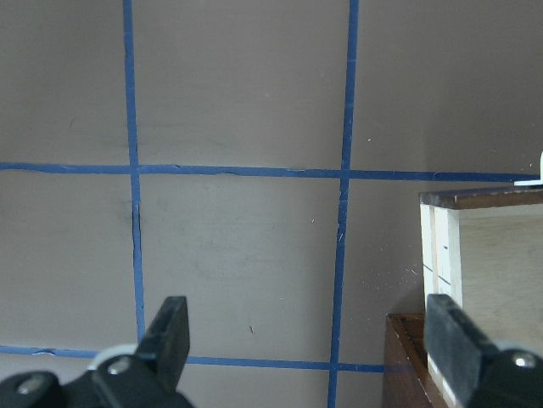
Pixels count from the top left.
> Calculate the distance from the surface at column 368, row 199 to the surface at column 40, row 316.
16.7 in
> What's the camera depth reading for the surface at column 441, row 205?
11.4 in
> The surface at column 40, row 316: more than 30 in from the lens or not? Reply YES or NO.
NO
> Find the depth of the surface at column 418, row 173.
17.3 in
